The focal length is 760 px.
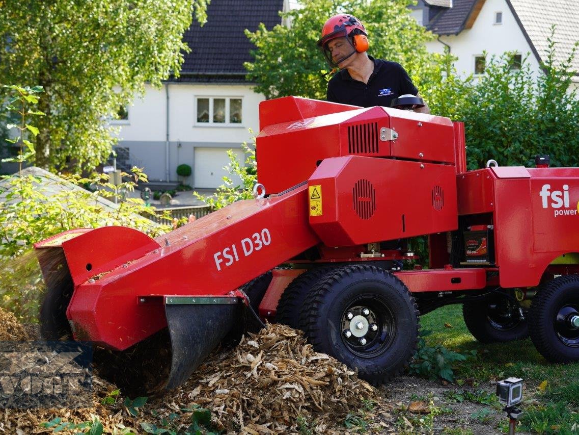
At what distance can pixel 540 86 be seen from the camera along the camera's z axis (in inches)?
405

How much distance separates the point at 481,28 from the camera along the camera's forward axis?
36687 mm

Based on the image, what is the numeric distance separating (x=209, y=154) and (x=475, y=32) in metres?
14.2

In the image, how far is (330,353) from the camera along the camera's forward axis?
180 inches

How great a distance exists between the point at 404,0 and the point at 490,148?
900 inches

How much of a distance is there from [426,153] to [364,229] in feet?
2.73

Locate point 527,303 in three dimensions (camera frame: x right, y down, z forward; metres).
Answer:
(1.89, 0.68, 6.05)

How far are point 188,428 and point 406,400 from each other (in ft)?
4.85

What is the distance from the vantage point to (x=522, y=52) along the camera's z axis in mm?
33925

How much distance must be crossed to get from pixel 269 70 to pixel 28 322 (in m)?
27.3

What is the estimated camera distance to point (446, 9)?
4035 cm

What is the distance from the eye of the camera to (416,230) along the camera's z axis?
17.4ft

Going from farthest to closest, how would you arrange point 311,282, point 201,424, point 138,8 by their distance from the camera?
point 138,8 > point 311,282 > point 201,424

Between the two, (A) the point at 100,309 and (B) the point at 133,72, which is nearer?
(A) the point at 100,309

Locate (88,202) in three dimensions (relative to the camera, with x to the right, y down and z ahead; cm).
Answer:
(-200, -15, 762)

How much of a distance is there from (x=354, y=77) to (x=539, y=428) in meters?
3.14

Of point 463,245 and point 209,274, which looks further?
point 463,245

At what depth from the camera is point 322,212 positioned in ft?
15.7

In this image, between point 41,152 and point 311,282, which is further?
point 41,152

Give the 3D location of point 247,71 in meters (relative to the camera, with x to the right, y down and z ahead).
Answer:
(-1.88, -6.56, 34.43)

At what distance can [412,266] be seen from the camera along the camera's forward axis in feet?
31.8

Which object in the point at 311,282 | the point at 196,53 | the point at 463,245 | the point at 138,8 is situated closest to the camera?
the point at 311,282

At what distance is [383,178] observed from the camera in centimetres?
507
